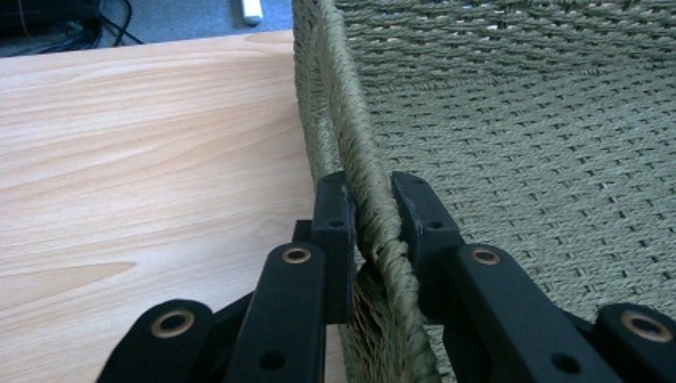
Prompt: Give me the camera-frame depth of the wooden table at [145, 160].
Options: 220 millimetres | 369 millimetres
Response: 220 millimetres

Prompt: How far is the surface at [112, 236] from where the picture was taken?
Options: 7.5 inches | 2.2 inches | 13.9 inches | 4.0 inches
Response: 7.5 inches

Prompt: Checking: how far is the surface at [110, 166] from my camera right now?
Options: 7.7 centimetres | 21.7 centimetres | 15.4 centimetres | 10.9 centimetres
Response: 21.7 centimetres

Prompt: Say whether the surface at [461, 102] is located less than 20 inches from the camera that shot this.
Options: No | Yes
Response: Yes

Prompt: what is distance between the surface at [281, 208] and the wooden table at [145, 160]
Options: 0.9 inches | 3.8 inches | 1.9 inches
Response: 3.8 inches

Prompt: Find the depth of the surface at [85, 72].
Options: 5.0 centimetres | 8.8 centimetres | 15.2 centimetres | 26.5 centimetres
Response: 26.5 centimetres

